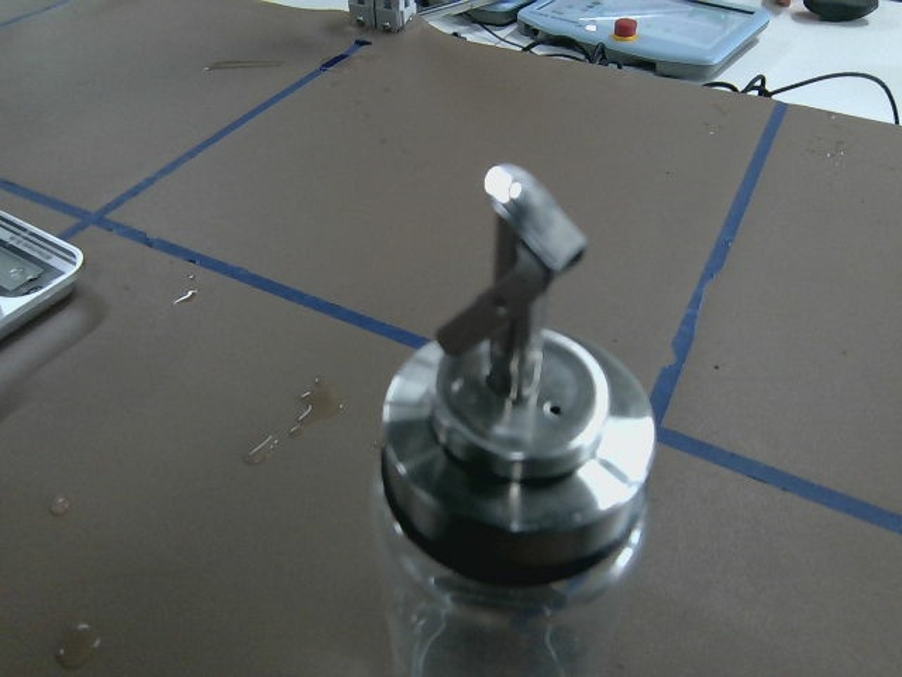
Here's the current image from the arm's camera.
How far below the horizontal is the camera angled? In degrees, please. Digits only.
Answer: 45
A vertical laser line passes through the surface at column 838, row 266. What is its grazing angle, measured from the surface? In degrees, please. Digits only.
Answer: 90
